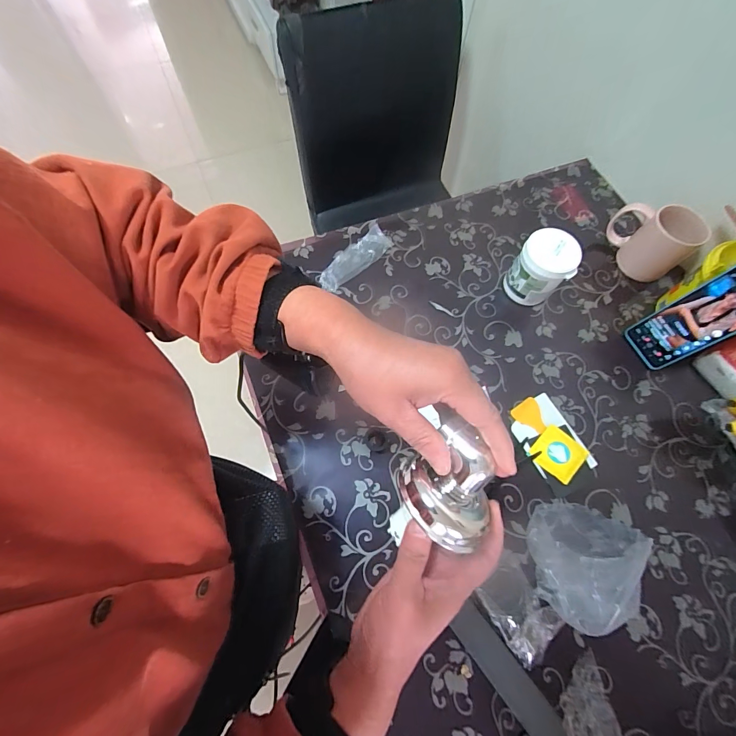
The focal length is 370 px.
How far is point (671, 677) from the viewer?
0.449m

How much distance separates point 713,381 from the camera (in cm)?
58.0

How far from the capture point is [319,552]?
48.1cm

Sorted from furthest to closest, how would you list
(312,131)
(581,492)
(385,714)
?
(312,131) > (581,492) > (385,714)

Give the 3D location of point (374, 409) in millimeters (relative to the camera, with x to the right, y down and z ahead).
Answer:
(4, 27, 238)

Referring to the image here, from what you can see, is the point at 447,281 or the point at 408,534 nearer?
the point at 408,534

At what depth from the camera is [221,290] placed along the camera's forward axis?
245mm

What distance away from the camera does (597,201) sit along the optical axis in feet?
2.432

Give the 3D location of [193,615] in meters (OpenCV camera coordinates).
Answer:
(-0.119, 0.169, 0.249)

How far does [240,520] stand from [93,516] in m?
0.157

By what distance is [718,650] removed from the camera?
0.459 meters

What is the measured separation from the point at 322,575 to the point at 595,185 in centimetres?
88.4

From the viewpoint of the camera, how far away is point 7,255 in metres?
0.171

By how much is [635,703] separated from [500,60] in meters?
1.410

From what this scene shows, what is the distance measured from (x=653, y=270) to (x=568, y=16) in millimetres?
800

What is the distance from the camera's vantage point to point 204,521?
0.842 feet

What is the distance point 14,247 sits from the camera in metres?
0.172

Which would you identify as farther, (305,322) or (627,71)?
(627,71)

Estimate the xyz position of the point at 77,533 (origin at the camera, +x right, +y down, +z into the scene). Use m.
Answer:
(-0.150, 0.085, 0.189)

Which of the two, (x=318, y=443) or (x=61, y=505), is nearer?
(x=61, y=505)

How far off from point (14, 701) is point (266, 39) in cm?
230.2

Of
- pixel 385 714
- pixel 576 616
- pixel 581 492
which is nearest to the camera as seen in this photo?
pixel 385 714

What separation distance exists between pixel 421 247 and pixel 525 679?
2.091 ft
